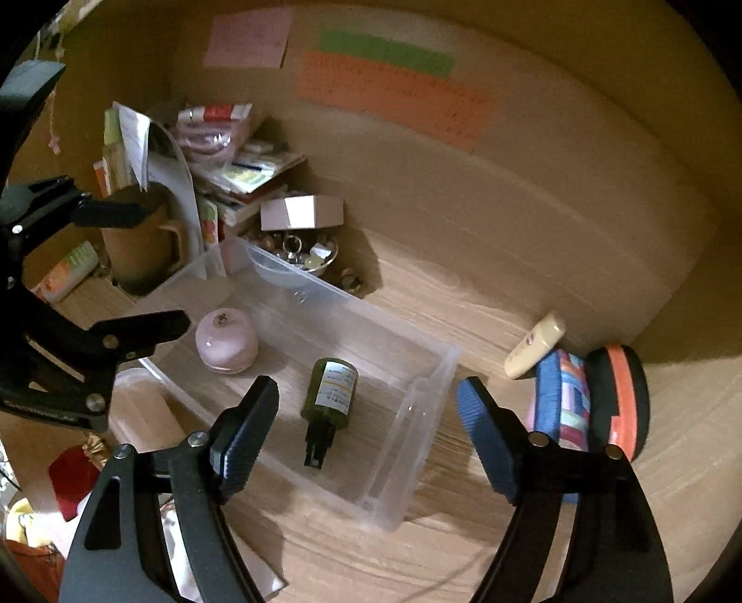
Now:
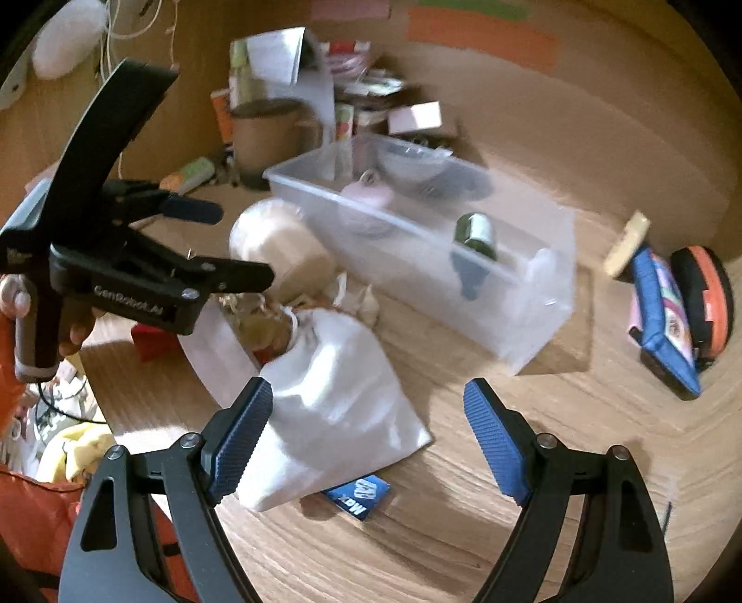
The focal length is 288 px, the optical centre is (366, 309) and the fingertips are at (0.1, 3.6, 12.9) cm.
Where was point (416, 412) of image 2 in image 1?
[270, 563]
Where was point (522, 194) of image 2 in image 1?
[398, 325]
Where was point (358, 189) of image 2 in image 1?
[212, 330]
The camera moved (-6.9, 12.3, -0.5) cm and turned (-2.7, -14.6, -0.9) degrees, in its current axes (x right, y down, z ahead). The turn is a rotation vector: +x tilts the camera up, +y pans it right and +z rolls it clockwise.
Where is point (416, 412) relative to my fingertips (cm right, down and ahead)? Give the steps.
In image 1: (270, 563)
Lens distortion: too large to triangulate
Depth ≈ 17.4 cm
Right of the camera ≈ 3.2 cm
Down from the camera ≈ 6.6 cm
From the fingertips = (right, down, depth) − fingertips = (3.2, 6.6, 17.4) − (0.1, 3.6, 12.9) = (3.1, 3.0, 4.5) cm
Between the fingers? no
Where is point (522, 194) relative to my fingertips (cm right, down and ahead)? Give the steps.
In image 1: (398, 325)
Lens distortion: too large to triangulate
Depth ≈ 24.7 cm
Right of the camera ≈ 16.1 cm
Down from the camera ≈ -11.8 cm
From the fingertips = (right, down, depth) − fingertips = (16.1, -11.8, 24.7) − (0.1, 3.6, 12.9) = (16.0, -15.4, 11.8) cm
Between the fingers? no
